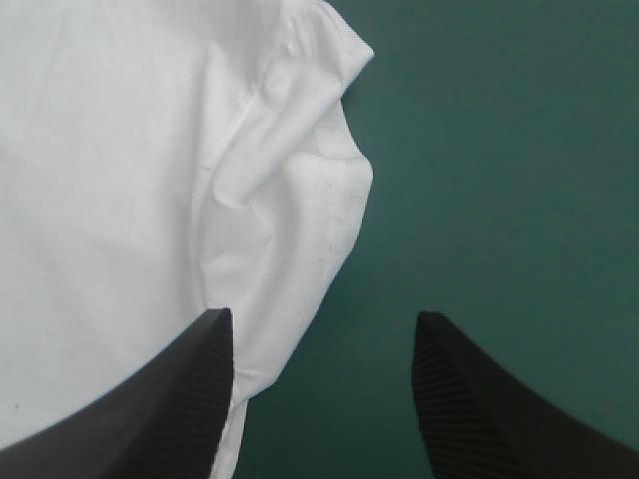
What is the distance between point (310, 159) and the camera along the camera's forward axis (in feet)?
0.891

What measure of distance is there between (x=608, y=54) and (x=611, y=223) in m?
0.100

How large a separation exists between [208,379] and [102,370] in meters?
0.200

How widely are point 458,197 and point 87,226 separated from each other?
211 millimetres

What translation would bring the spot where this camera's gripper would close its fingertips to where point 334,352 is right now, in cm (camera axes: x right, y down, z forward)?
(0.8, 4.5, 15.8)

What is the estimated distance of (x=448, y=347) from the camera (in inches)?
3.88

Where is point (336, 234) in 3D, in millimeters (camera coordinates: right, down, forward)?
(10, 10, 272)

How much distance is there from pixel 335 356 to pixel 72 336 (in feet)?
0.474

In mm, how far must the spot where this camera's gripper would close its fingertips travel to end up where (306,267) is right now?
143

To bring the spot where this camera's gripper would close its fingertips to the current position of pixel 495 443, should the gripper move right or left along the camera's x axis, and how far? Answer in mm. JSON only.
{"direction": "right", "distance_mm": 24}

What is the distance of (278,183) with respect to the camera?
10.69 inches

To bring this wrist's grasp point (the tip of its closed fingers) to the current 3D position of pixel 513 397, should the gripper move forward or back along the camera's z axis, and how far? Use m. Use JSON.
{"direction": "back", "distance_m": 0.041}

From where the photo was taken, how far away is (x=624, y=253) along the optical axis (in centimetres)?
28.6

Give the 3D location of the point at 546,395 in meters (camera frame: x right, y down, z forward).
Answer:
(0.128, 0.101, 0.279)

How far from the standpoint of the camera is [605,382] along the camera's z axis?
0.922ft

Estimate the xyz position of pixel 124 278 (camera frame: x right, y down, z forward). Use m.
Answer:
(-0.107, 0.035, 0.274)

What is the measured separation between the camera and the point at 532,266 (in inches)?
11.25

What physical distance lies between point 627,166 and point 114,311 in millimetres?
303

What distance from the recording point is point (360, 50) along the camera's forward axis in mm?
268

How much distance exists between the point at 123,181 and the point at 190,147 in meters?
0.042

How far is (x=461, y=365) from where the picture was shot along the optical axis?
0.301 ft

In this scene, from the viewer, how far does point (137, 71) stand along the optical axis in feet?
0.938
